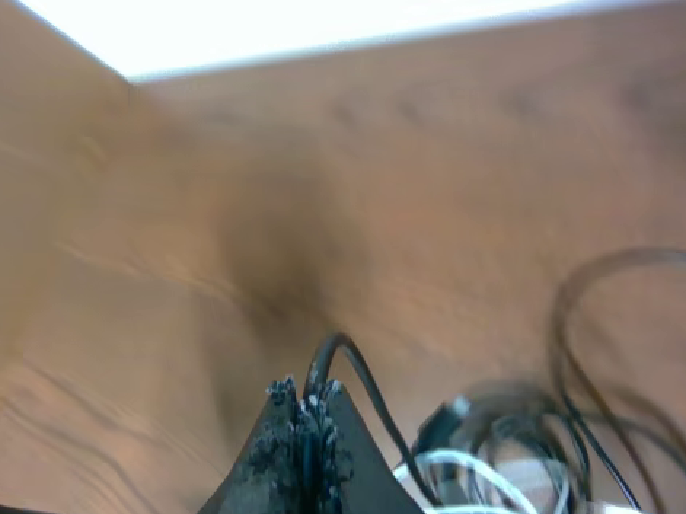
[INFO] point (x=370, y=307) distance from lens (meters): 0.46
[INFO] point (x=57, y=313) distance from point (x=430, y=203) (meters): 0.62
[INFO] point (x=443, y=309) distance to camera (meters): 0.43
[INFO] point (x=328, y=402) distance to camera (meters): 0.08
